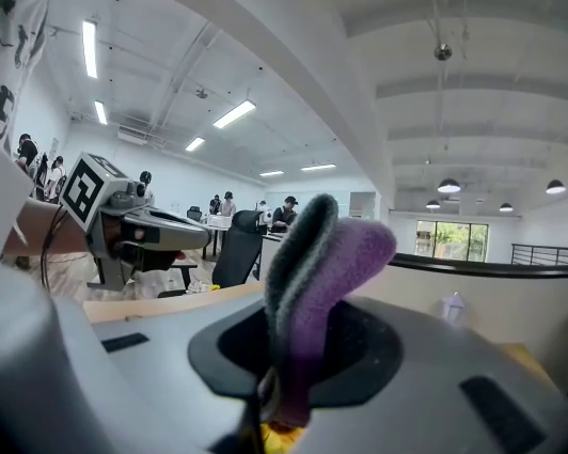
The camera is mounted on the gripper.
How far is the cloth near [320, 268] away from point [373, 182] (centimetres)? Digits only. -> 384.1
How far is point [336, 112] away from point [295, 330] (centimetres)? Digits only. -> 170.4
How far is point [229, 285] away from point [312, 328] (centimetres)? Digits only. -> 114.8
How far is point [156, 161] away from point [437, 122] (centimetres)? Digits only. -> 734.9
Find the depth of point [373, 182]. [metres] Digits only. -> 3.195
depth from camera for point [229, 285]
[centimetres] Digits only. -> 108.5
